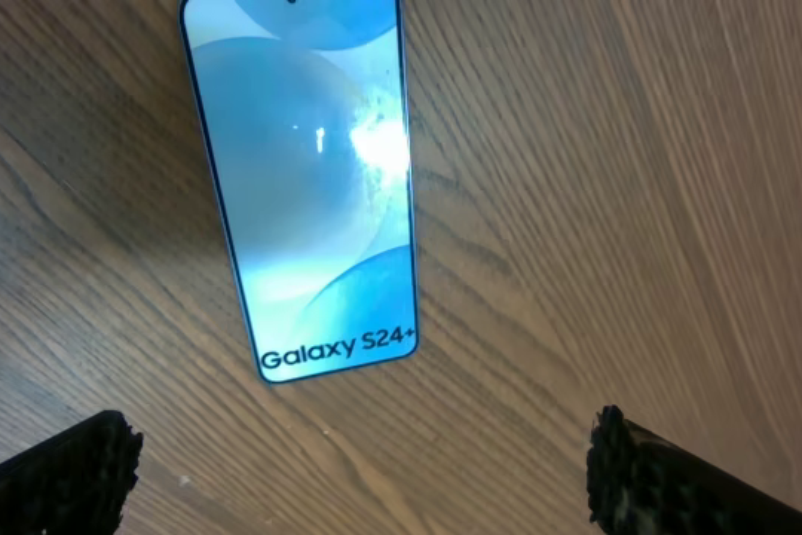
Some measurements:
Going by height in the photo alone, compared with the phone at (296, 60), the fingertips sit lower.
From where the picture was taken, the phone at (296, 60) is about 0.168 m away.
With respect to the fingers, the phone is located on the left.
